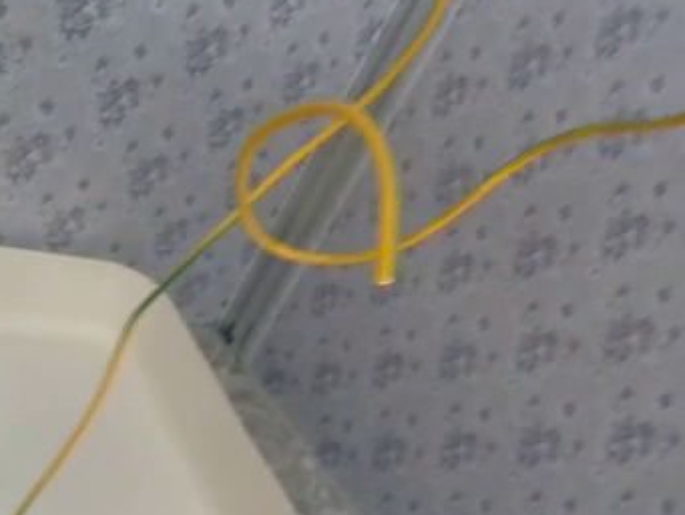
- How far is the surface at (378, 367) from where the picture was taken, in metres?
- 0.828 m
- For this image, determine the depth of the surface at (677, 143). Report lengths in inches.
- 25.2 in
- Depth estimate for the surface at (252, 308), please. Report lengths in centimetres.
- 93.1 cm
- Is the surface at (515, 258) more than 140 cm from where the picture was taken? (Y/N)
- N
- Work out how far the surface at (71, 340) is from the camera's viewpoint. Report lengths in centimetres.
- 74.1 cm
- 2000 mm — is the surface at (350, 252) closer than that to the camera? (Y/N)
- Y
